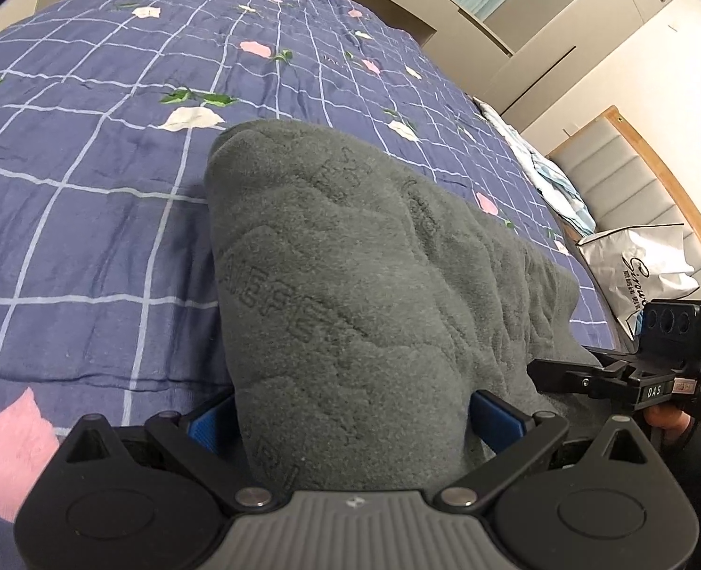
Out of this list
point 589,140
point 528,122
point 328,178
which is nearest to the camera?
point 328,178

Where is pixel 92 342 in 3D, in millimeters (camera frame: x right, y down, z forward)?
(-103, 21, 111)

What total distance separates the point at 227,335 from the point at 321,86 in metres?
0.359

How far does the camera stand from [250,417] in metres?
0.094

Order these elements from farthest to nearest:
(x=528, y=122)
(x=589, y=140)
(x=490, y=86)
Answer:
1. (x=528, y=122)
2. (x=490, y=86)
3. (x=589, y=140)

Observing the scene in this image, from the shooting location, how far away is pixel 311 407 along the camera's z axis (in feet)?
0.286

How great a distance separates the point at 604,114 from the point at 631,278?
1.219 meters

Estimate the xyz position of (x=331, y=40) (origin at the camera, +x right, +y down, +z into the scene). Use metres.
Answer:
(-0.037, -0.464, 0.547)

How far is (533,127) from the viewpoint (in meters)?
1.936

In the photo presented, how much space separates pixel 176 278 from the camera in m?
0.149

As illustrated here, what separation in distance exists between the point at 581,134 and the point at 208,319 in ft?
6.450

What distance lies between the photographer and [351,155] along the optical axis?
0.423 feet

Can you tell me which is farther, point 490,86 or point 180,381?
point 490,86

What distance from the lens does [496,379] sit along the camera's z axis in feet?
0.458

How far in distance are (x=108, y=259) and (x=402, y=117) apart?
1.420ft

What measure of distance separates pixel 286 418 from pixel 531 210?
0.586 meters

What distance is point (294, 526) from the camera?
47mm

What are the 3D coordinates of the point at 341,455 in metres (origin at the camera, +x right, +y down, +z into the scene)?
(-0.002, 0.043, 0.081)

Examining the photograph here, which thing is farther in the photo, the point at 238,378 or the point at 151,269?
the point at 151,269

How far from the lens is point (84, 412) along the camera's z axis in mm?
95

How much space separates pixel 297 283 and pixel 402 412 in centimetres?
4.7

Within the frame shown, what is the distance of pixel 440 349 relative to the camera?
109 mm

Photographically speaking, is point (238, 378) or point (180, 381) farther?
point (180, 381)
